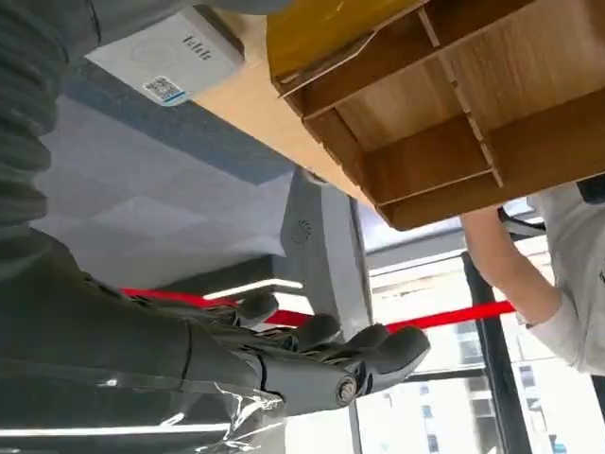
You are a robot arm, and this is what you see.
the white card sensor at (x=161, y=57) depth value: 0.3 meters
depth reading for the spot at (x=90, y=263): 3.3 meters
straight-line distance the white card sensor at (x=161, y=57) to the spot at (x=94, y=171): 1.9 meters
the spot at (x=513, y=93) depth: 0.3 meters
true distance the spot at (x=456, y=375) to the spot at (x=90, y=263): 3.1 meters
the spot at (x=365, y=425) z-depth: 3.8 meters
